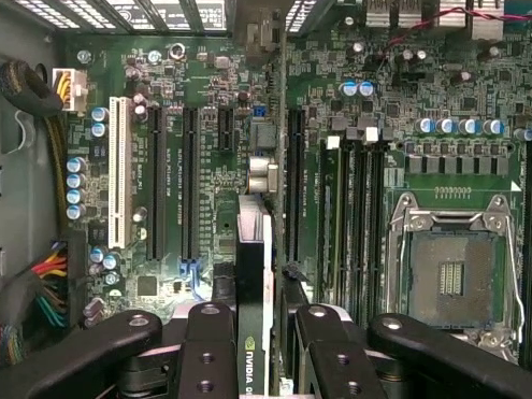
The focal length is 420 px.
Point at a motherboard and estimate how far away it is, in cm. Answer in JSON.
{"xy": [405, 138], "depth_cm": 25.0}
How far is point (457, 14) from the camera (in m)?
0.22
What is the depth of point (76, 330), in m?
0.23
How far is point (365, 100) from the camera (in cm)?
24.9
